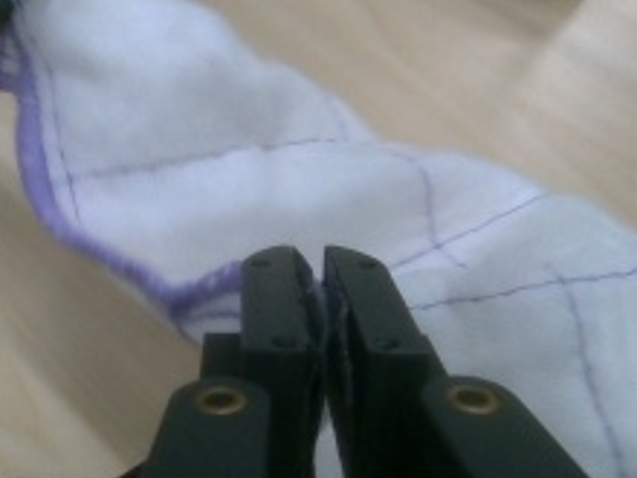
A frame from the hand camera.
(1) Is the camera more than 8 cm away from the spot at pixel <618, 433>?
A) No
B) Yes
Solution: B
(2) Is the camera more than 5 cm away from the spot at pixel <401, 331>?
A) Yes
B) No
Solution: A
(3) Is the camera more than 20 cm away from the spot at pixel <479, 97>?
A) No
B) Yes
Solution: B
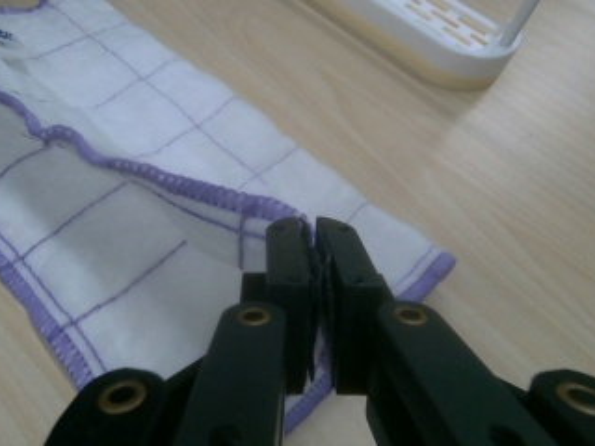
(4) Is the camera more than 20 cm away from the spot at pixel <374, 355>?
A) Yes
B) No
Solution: B
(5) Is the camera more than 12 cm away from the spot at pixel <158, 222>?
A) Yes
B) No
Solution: A
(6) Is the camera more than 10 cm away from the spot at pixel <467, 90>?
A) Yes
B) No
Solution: A
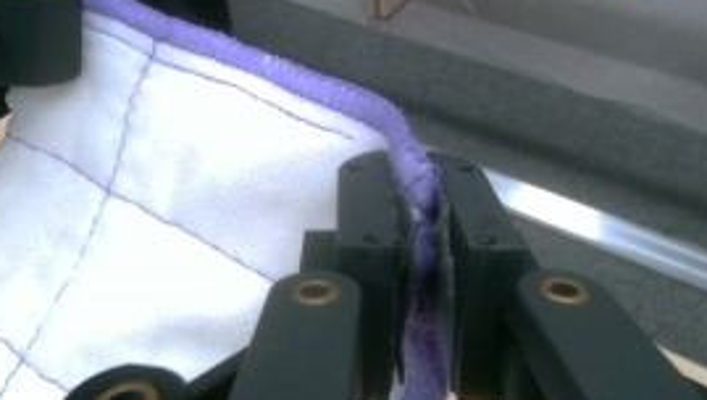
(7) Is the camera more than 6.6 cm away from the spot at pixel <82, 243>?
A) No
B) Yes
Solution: B
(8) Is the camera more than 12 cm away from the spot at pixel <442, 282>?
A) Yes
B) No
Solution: B
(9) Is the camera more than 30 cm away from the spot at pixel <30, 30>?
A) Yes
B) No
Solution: B
